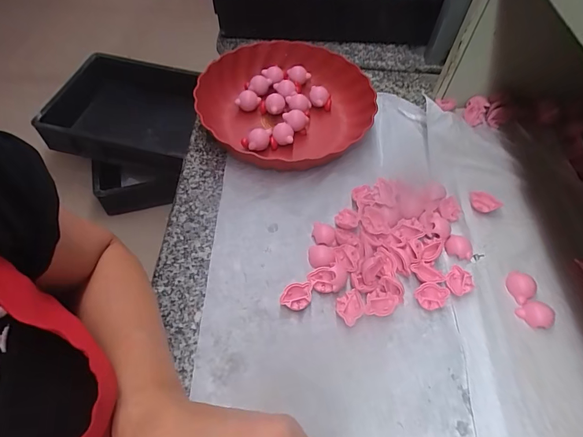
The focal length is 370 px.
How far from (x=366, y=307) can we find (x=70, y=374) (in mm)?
279

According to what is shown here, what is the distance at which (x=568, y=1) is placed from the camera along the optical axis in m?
0.437

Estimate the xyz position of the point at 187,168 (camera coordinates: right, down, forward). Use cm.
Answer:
(-14.0, -6.7, 49.6)

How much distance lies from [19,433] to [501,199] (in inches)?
19.66

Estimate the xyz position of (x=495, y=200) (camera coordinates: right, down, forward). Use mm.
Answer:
(243, -21, 451)

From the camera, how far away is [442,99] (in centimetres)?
55.7

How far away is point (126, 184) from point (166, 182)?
13.6 cm

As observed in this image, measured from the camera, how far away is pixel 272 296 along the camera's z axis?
1.303ft

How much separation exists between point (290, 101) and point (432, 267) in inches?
12.01

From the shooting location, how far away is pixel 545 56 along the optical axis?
50.2 cm

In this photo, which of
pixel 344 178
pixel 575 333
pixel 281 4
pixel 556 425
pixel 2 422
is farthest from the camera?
pixel 281 4

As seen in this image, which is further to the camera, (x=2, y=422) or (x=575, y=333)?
(x=575, y=333)

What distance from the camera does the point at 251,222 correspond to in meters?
0.452

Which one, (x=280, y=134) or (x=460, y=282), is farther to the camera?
(x=280, y=134)

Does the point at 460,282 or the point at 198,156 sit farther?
the point at 198,156

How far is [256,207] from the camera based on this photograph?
46.6 centimetres

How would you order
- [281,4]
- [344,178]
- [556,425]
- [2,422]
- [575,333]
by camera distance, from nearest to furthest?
[2,422] < [556,425] < [575,333] < [344,178] < [281,4]

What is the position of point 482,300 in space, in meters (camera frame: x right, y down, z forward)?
(0.203, 0.087, 0.404)

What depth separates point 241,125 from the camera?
56.3cm

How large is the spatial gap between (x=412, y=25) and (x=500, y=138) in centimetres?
26.8

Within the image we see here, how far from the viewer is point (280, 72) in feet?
1.941

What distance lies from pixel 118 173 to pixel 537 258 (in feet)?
4.146

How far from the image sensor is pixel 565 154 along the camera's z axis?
0.506 metres
